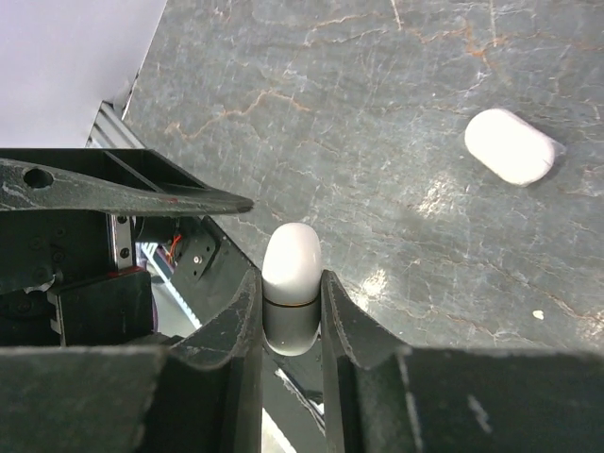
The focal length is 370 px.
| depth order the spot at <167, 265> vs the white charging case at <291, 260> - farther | spot at <167, 265> |
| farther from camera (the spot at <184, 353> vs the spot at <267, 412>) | spot at <267, 412> |
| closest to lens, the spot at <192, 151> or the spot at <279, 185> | spot at <279, 185> |
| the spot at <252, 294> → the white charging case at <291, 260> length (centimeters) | 2.2 |
